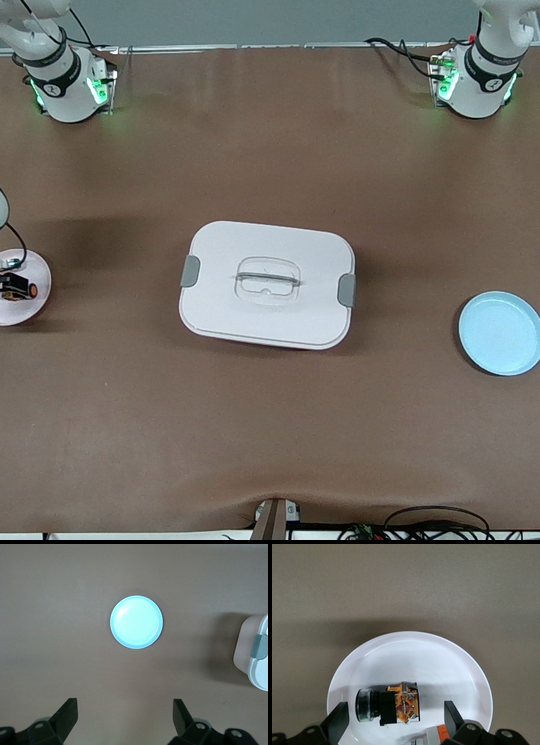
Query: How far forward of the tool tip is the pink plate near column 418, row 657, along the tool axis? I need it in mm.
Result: 25
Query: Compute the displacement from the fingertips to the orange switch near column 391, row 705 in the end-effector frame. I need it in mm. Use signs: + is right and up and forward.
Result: -5, -3, 2
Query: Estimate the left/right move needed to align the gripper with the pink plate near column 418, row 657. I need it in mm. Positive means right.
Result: 24
